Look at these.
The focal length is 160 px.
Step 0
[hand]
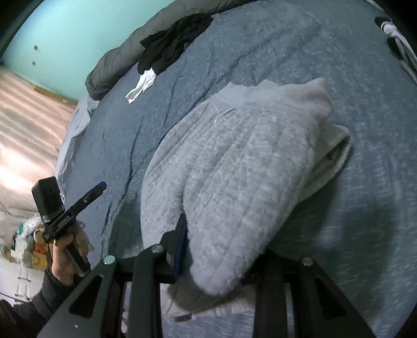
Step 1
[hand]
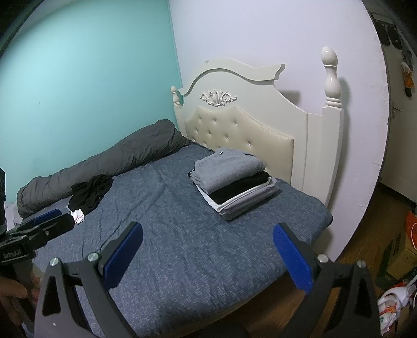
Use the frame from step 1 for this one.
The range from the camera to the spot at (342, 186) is 49.7 centimetres.
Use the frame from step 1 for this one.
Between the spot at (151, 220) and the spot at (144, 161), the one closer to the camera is the spot at (151, 220).
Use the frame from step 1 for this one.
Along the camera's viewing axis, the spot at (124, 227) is 63.7 centimetres out.
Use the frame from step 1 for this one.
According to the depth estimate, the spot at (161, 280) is 39.3 centimetres from the camera.
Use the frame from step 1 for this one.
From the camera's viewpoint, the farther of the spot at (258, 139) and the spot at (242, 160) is the spot at (258, 139).
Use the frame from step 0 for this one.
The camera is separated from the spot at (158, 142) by 35.1 centimetres.
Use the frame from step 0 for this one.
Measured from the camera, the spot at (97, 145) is 66.0 centimetres away.
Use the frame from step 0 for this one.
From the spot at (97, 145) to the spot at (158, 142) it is 55.1 centimetres.
